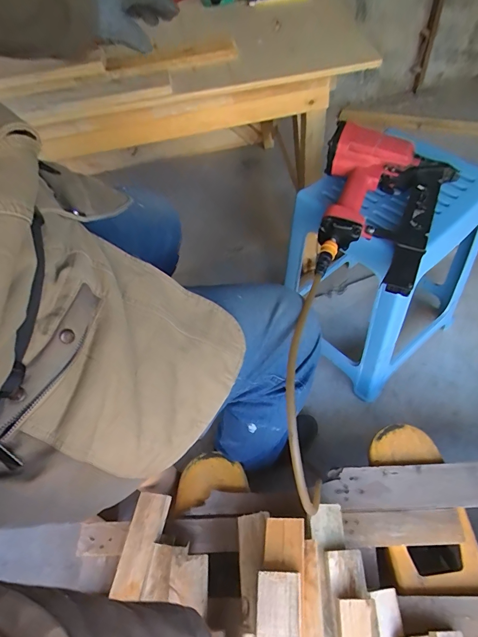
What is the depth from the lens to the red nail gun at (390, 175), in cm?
66.7
